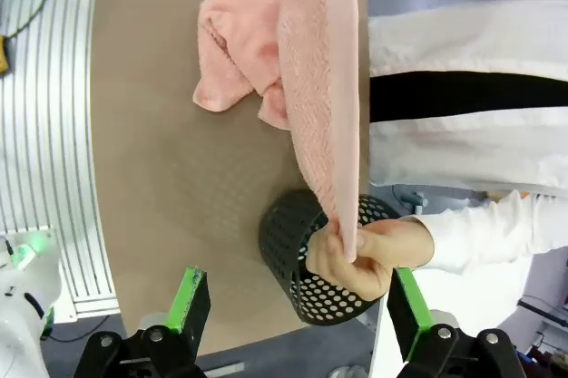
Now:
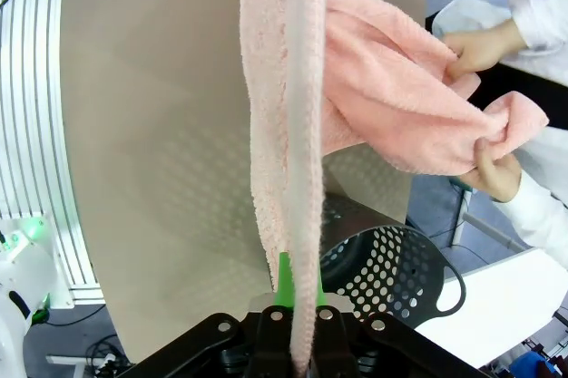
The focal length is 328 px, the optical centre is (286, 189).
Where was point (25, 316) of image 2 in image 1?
[40, 316]
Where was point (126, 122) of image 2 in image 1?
[144, 135]
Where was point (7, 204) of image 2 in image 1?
[14, 219]
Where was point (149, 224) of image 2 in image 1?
[160, 222]
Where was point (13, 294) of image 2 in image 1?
[27, 295]
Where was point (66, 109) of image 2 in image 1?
[92, 123]
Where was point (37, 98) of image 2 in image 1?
[50, 120]
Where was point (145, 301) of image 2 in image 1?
[155, 297]
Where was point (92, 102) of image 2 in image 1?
[115, 118]
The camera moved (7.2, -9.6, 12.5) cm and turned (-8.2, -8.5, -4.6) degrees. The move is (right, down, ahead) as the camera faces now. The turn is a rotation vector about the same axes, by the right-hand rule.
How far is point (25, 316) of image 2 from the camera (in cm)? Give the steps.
Match in image 1: (40, 316)
Lens distortion: too large to triangulate
Depth ≈ 42.9 cm
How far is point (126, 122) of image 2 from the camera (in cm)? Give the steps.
Match in image 1: (144, 135)
Lens distortion: too large to triangulate
Depth ≈ 43.6 cm
